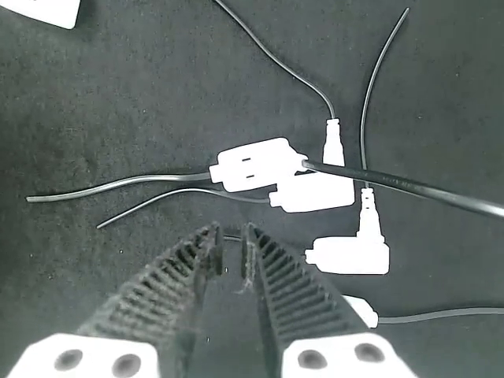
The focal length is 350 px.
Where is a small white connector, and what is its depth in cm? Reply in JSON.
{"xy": [260, 164], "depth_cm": 24.9}
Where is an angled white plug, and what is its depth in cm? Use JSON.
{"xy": [310, 192], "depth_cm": 25.5}
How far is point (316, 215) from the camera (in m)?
0.28
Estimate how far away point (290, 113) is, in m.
0.27
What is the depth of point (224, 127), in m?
0.27
